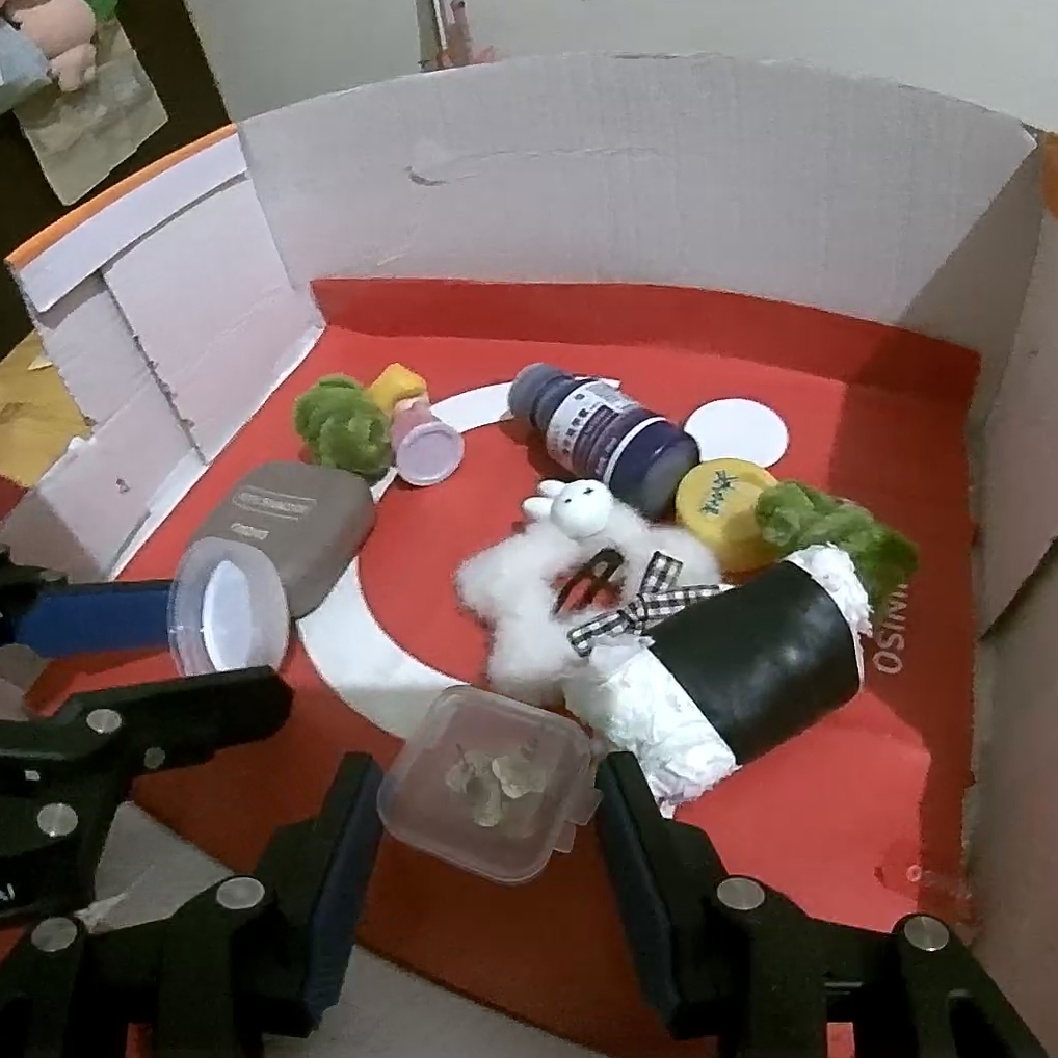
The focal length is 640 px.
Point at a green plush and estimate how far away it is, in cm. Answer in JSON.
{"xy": [342, 429], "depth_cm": 18.2}
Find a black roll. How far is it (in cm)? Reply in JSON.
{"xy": [763, 654], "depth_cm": 11.2}
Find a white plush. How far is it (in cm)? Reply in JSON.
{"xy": [509, 584], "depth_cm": 15.2}
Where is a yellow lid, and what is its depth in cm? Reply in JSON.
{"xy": [717, 495], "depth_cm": 15.4}
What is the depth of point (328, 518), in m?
0.17
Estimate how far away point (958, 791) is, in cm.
10.7
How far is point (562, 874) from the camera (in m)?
0.12
